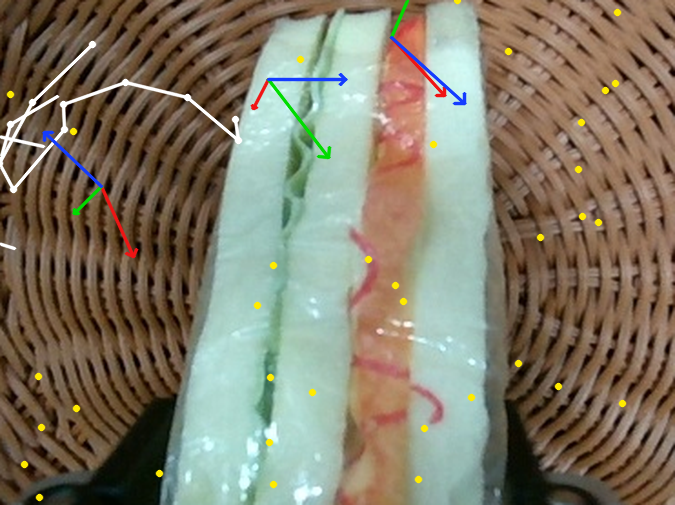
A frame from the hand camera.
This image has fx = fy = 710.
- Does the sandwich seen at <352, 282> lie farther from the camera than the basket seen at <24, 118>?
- no
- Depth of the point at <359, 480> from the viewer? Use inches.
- 4.3 in
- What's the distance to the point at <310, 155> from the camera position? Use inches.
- 5.3 in
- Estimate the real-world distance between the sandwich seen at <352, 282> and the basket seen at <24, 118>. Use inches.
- 4.8 in
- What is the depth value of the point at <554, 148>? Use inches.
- 6.8 in
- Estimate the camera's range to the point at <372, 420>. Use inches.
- 4.4 in
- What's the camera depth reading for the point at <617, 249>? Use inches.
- 6.9 in
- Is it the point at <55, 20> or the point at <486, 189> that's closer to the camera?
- the point at <486, 189>
